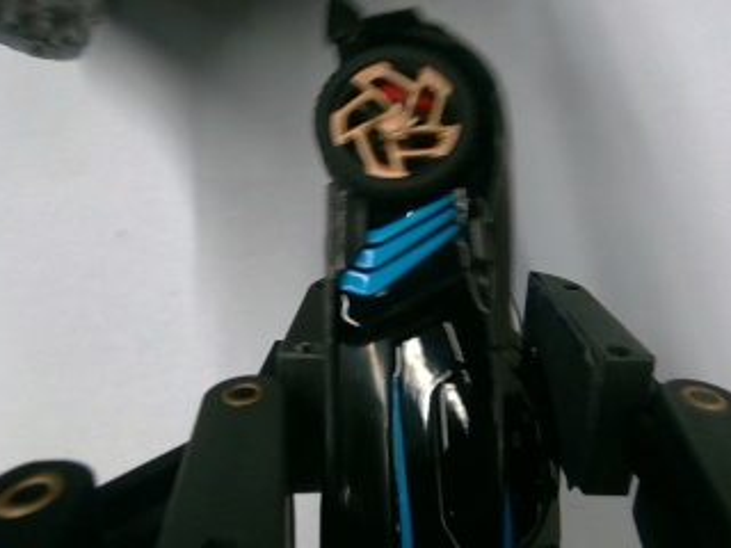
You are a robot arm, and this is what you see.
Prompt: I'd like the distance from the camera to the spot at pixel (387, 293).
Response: Close to 7cm.

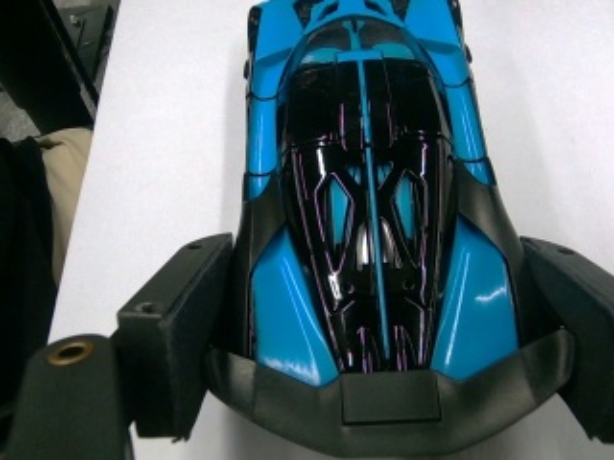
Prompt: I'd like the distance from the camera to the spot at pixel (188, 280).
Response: Close to 7cm.

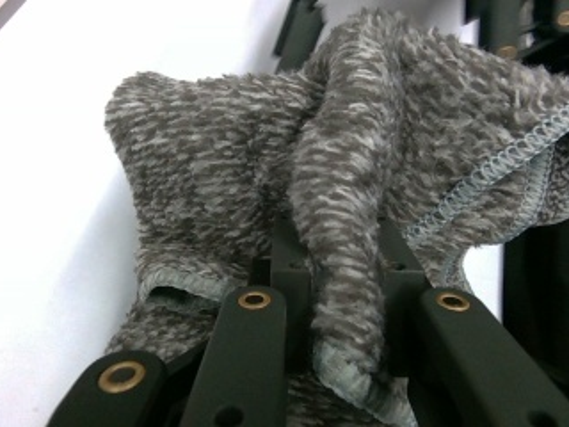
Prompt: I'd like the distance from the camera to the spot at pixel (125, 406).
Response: Close to 5cm.

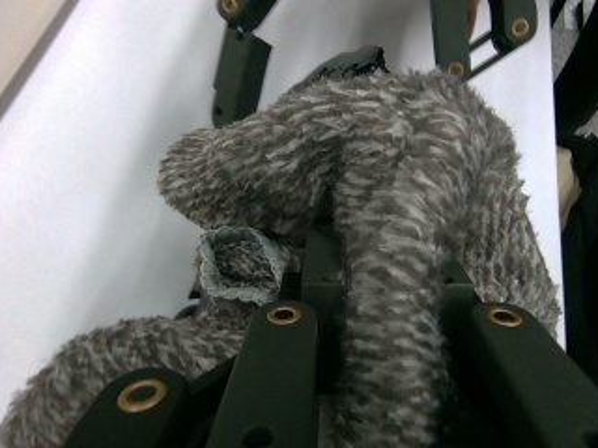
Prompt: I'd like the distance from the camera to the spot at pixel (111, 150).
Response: Close to 20cm.

